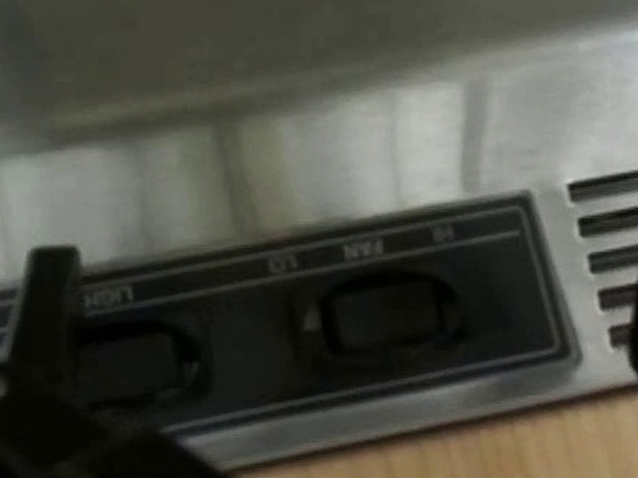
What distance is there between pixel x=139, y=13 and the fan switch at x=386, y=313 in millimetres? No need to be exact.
68 millimetres

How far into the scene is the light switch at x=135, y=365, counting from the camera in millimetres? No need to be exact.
175 millimetres

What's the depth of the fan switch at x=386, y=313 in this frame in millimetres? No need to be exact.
184 millimetres

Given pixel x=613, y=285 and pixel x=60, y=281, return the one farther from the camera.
pixel x=613, y=285

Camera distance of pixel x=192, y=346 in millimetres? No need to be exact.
178 millimetres

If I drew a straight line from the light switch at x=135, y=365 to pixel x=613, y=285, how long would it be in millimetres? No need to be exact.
86 millimetres

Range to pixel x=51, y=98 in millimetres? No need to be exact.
172 millimetres

